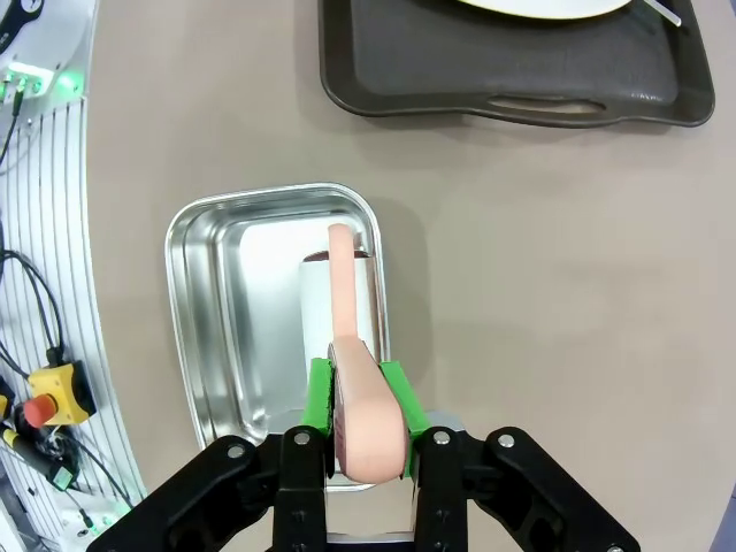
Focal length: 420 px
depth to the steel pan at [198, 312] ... 25.6 centimeters
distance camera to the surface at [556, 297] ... 26.6 centimeters
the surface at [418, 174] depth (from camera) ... 26.5 centimeters
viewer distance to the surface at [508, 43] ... 24.4 centimeters
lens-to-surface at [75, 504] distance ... 50.2 centimeters
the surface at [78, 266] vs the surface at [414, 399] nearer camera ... the surface at [414, 399]
